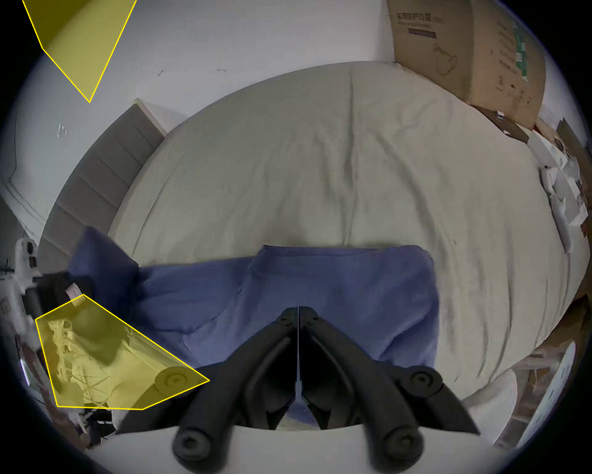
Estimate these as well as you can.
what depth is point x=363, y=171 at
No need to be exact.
From the viewpoint of this photo, point x=363, y=171 is 213 mm away.
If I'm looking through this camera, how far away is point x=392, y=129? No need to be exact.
The z-distance from the camera to point x=392, y=129 is 239 mm.
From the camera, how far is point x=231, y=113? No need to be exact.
Looking through the camera, point x=231, y=113 is about 496 mm away.
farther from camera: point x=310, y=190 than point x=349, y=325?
Yes.
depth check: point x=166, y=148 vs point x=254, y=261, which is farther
Depth comparison of point x=166, y=148 and point x=254, y=261: the farther is point x=166, y=148.
